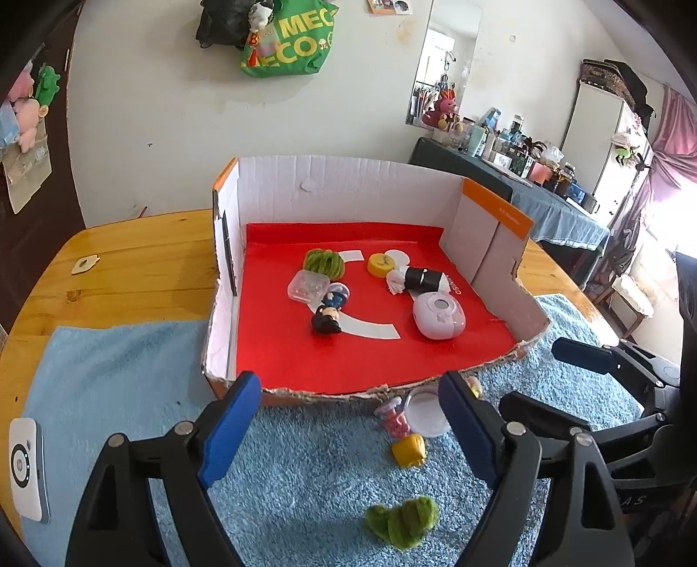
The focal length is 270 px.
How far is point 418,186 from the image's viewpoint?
11.58 inches

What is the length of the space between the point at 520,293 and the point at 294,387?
22.9 cm

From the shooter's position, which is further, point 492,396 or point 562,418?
point 492,396

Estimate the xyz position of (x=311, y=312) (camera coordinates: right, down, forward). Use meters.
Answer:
(-0.033, 0.008, 0.233)

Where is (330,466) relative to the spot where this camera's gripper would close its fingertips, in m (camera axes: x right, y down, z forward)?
(-0.011, 0.067, 0.014)

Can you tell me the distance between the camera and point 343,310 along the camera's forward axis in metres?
0.241

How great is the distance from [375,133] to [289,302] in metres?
1.188

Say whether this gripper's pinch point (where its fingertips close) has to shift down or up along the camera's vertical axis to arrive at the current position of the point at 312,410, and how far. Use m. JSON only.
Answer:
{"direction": "down", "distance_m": 0.039}

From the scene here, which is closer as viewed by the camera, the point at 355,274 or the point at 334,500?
the point at 334,500

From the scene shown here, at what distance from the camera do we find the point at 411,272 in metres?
0.264

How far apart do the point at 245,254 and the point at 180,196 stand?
1123mm

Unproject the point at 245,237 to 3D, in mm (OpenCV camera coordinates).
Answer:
(-119, -75, 284)

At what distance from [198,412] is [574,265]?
6.130 feet

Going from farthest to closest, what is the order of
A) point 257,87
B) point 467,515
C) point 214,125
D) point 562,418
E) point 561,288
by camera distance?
point 214,125 → point 257,87 → point 561,288 → point 467,515 → point 562,418

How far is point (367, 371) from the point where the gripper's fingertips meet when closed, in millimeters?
67

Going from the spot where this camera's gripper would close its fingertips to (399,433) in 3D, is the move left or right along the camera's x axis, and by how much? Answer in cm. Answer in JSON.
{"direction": "right", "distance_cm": 3.3}

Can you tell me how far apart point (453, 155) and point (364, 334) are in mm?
1048

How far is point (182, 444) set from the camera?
0.199 ft

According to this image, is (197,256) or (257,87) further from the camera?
(257,87)

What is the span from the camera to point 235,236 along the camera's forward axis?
234 mm

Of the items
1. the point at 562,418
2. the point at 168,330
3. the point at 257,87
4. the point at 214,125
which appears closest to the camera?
the point at 562,418

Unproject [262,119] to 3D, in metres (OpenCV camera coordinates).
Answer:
(-0.371, -0.789, 0.913)

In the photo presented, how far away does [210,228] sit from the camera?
32.9 centimetres

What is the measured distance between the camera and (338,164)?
26.2cm

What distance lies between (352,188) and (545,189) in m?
1.404

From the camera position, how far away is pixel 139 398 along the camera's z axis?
5.71 inches

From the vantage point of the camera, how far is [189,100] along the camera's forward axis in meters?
0.732
